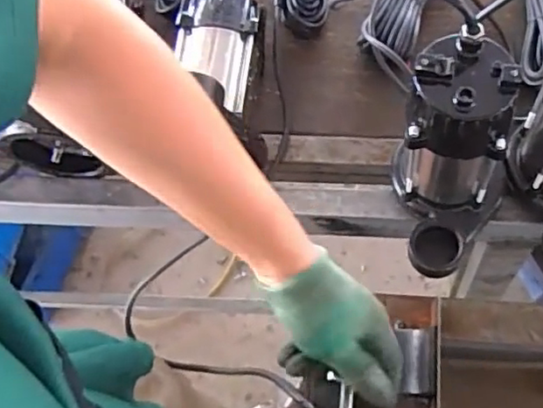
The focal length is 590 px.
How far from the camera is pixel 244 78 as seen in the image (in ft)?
2.08

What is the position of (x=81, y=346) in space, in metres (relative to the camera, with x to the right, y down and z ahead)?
(-0.138, 0.105, 0.490)

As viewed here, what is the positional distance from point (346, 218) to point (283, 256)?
19.9cm

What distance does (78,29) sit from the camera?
14.45 inches

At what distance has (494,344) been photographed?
56.6 cm

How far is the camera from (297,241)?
1.491ft

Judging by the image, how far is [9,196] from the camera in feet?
2.30

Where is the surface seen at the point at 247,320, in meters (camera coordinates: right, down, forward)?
(-0.045, 0.261, 1.405)

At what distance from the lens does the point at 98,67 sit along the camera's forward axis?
378 mm

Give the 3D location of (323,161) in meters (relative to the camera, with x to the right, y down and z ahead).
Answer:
(0.061, -0.049, 0.661)

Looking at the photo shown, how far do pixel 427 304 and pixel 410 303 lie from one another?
0.055 feet

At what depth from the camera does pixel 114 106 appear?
0.39 m

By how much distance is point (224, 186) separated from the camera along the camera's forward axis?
0.43 meters

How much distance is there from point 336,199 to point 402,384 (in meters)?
0.20

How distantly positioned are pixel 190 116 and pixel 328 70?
0.35m

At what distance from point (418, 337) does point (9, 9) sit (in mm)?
423

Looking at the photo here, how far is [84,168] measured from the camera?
69.7 cm

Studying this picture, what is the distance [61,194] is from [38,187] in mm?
26
